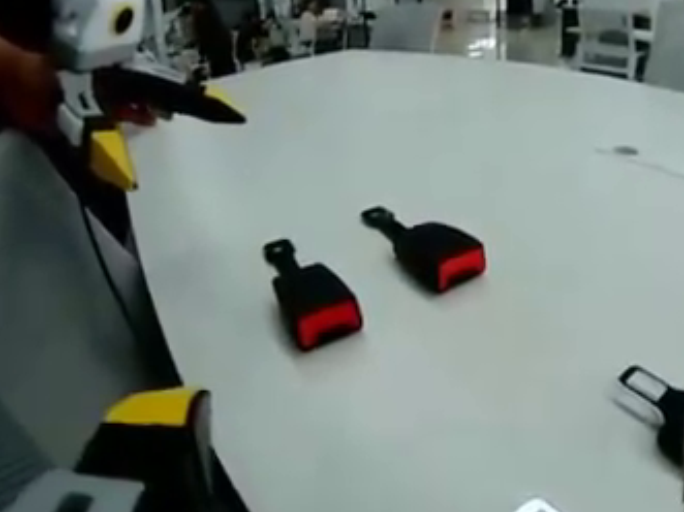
Depth-wise, the point at x=151, y=294 or the point at x=354, y=459: which comes first? Use a full sentence. -> Out of the point at x=151, y=294 and the point at x=354, y=459, closest to the camera is the point at x=354, y=459.
Depth estimate for the point at x=540, y=296, please. Use a full sentence. -> The point at x=540, y=296 appears at a camera distance of 11.9 inches.
Need the closer of the point at x=461, y=21 and the point at x=527, y=184 to the camera. Use a full sentence. -> From the camera's viewpoint, the closer of the point at x=461, y=21 and the point at x=527, y=184 is the point at x=527, y=184.
distance the point at x=290, y=44 and the point at x=151, y=294
Use a full sentence. -> The distance from the point at x=290, y=44 to the point at x=151, y=294 is 225.0 inches.
Okay, how far behind the point at x=180, y=271 does the point at x=290, y=44 sit? Use a full sentence. -> The point at x=290, y=44 sits deeper in the scene than the point at x=180, y=271, by 193.4 inches.
Let me check the distance from the point at x=540, y=296 to the point at x=180, y=271. Use a full sentence. -> The point at x=540, y=296 and the point at x=180, y=271 are 12.6 inches apart.
